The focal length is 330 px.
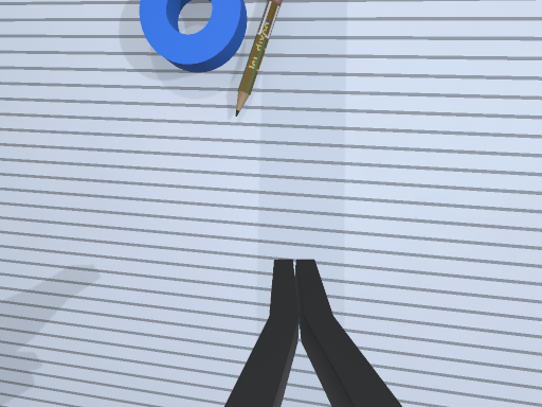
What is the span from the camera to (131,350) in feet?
0.887

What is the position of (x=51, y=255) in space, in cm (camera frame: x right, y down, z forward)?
(-18.1, 4.3, 27.3)

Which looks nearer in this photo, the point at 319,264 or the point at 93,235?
the point at 319,264

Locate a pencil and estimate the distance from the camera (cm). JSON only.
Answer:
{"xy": [257, 52], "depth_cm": 22.6}

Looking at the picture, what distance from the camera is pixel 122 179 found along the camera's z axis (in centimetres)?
25.8

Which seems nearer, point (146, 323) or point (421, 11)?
point (421, 11)

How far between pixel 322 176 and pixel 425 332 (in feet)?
0.434

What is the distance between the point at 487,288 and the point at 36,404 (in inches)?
14.77

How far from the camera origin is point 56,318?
278 mm

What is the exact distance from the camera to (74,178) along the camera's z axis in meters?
0.264

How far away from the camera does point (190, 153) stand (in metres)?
0.248

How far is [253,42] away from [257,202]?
0.112 meters

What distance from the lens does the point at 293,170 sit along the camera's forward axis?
23.8cm

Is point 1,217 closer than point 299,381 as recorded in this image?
No

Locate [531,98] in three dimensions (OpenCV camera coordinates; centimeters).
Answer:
(16.7, -6.7, 21.3)

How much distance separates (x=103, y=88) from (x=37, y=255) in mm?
148

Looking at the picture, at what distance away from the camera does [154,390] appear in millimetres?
271

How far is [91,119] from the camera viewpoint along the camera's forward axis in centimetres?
25.7
